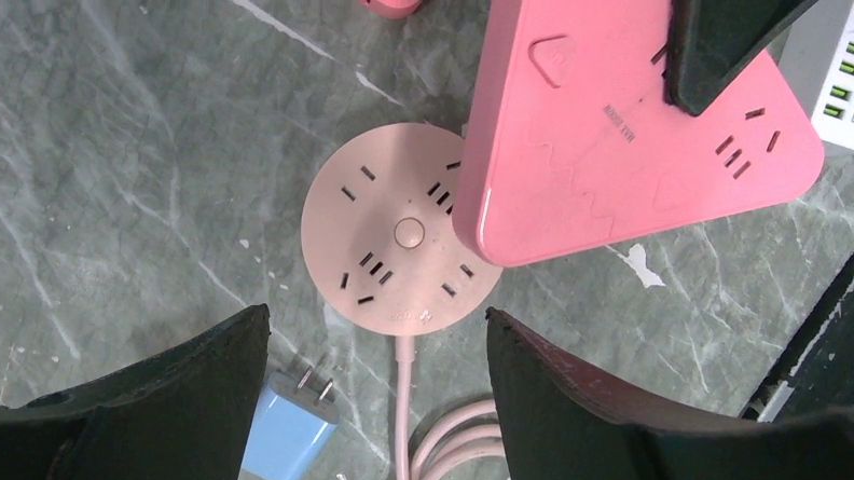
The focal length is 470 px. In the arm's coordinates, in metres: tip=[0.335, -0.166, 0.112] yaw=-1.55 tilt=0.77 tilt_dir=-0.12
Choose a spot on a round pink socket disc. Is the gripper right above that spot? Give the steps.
Round pink socket disc: pixel (398, 275)
Spot straight below the gripper: (362, 279)
Gap right in the picture: about 0.017 m
Gap up in the picture: about 0.002 m
Picture right, in the arm's axes = (cos(yaw), sin(yaw)) = (cos(-1.55), sin(-1.55)) = (0.021, -1.000)
Picture up, in the arm's axes = (-sin(yaw), cos(yaw)) = (1.000, 0.021)
Move = gap right * picture right + gap up * picture up = 0.017 * (0.021, -1.000) + 0.002 * (1.000, 0.021) = (0.002, -0.017) m
Goal = tip + move = (0.335, -0.166) + (0.002, -0.017) = (0.337, -0.183) m
Length of the move = sqrt(0.002^2 + (-0.017)^2) = 0.017 m
Lined up (within 0.02 m)? 0.017 < 0.02, so yes
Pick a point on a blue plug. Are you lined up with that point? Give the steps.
Blue plug: pixel (297, 417)
Spot straight below the gripper: (362, 279)
Gap right in the picture: about -0.031 m
Gap up in the picture: about -0.069 m
Picture right, in the arm's axes = (cos(yaw), sin(yaw)) = (cos(-1.55), sin(-1.55)) = (0.021, -1.000)
Picture up, in the arm's axes = (-sin(yaw), cos(yaw)) = (1.000, 0.021)
Move = gap right * picture right + gap up * picture up = -0.031 * (0.021, -1.000) + (-0.069) * (1.000, 0.021) = (-0.070, 0.030) m
Goal = tip + move = (0.335, -0.166) + (-0.070, 0.030) = (0.265, -0.136) m
Length of the move = sqrt((-0.070)^2 + 0.030^2) = 0.076 m
Lined up (within 0.02 m)? 0.076 >= 0.02, so no
